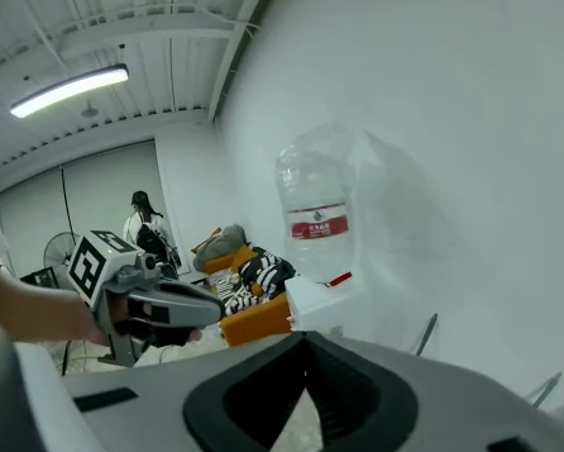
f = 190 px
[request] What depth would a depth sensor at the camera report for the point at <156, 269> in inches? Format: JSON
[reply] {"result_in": 9.6}
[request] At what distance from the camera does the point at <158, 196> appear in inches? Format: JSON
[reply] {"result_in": 111.6}
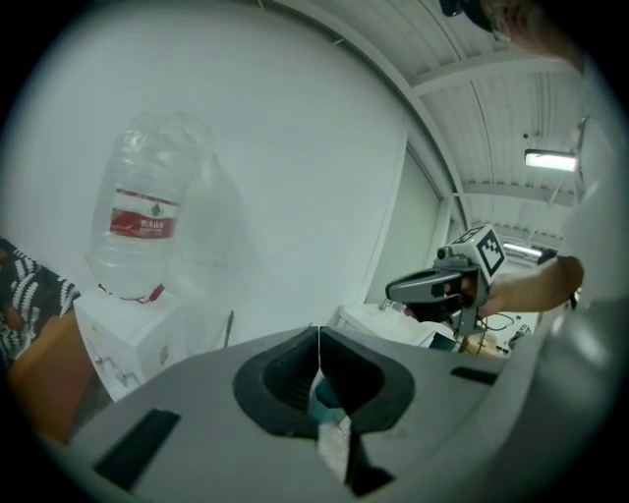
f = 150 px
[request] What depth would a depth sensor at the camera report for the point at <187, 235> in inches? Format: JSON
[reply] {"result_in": 20.1}
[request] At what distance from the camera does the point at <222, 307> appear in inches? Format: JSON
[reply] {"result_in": 25.4}
